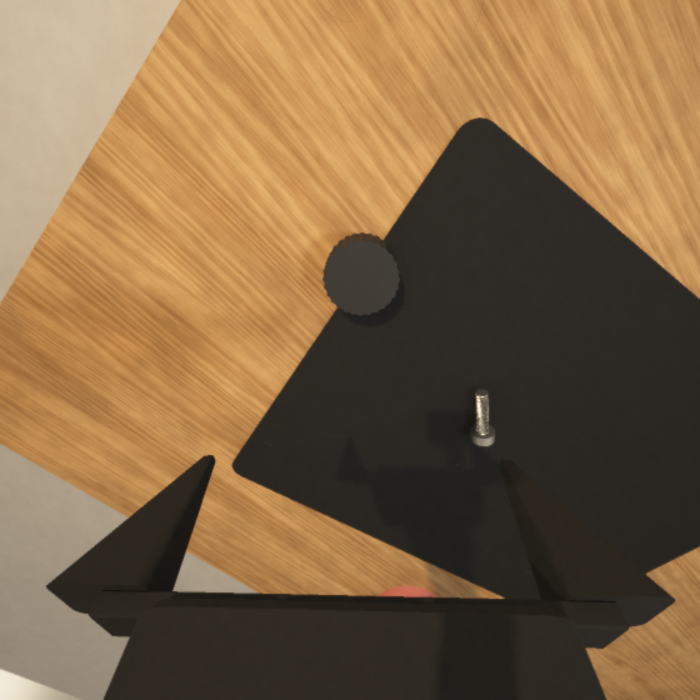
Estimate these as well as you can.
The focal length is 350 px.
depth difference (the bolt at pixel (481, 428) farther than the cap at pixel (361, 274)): 8.0 cm
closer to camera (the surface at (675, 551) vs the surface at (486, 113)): The surface at (486, 113)
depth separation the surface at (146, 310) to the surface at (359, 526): 12.7 cm
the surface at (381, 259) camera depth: 25.2 cm
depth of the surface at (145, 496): 44.3 cm
